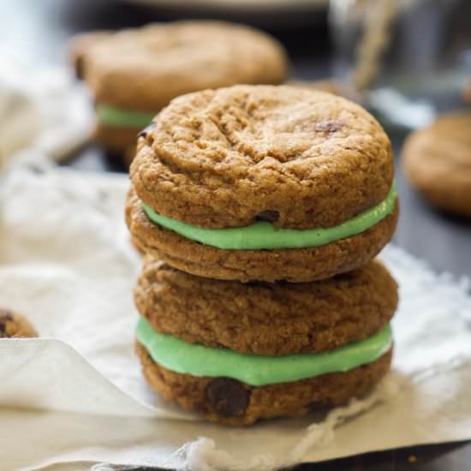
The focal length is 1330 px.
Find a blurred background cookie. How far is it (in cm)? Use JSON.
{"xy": [169, 69], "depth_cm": 47.3}
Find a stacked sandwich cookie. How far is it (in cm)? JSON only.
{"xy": [262, 250], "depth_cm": 30.0}
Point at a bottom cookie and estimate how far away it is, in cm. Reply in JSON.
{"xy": [259, 397], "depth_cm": 31.6}
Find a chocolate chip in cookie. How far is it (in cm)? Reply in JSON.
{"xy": [227, 396], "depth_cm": 31.6}
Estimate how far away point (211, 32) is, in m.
0.523
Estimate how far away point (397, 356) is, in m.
0.350
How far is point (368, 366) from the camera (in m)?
0.325
